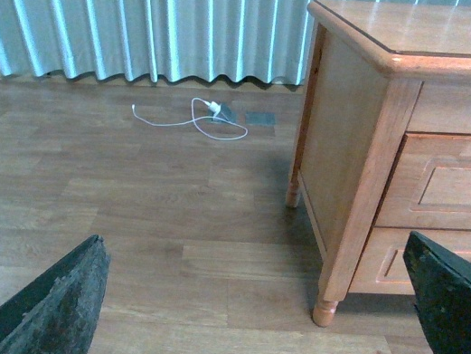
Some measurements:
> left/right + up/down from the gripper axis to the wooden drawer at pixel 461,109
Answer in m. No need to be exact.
0.27 metres to the right and 0.07 metres down.
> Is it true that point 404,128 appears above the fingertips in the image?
Yes.
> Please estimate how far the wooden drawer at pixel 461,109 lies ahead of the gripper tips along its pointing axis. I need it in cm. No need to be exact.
31 centimetres.
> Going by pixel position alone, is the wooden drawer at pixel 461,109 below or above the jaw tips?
Above.
